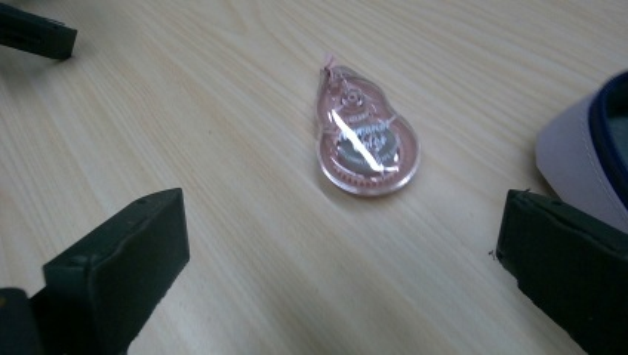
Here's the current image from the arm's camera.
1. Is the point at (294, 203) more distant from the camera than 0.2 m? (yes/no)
no
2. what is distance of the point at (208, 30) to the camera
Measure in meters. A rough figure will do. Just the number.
0.23
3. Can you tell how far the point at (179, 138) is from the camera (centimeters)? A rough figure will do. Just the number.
18
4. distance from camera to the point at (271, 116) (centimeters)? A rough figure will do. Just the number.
19
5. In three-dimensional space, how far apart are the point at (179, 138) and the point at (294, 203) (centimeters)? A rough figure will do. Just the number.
8
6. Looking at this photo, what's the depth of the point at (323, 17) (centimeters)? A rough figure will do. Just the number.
23
